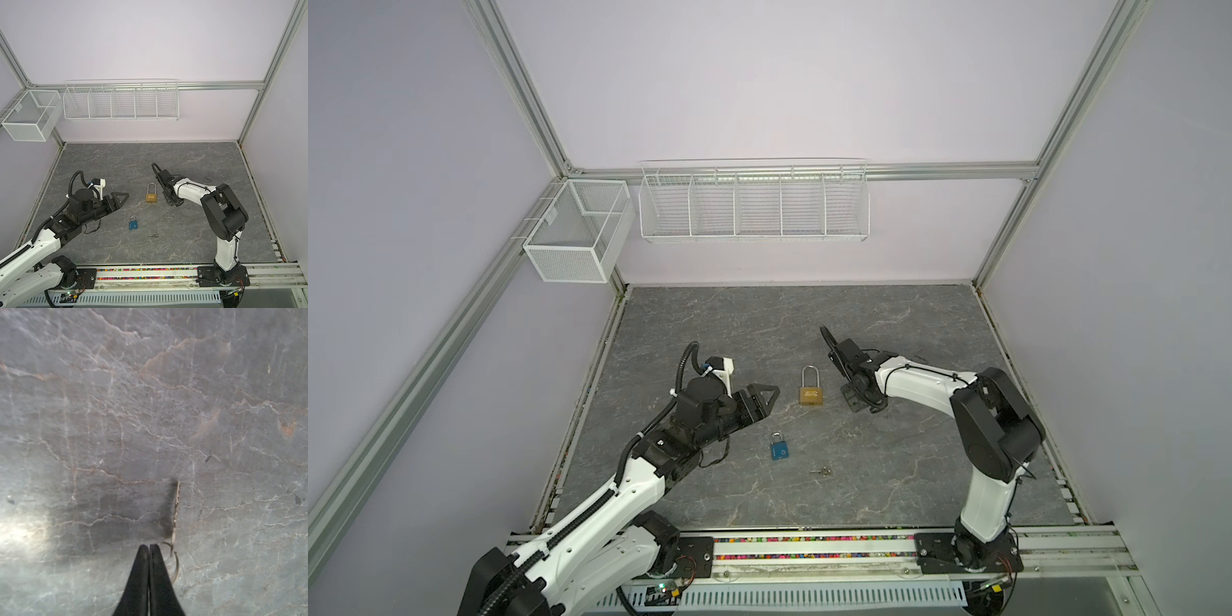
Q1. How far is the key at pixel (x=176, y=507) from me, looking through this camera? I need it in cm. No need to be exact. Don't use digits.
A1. twelve centimetres

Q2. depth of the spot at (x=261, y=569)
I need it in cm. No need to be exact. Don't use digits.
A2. sixteen centimetres

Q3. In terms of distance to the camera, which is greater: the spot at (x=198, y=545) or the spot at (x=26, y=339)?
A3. the spot at (x=198, y=545)

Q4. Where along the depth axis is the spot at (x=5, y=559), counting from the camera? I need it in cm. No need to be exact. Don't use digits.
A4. nine centimetres

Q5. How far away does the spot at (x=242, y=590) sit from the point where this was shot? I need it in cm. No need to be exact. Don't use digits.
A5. sixteen centimetres

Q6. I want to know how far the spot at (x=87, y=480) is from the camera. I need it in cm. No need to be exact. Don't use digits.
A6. nine centimetres

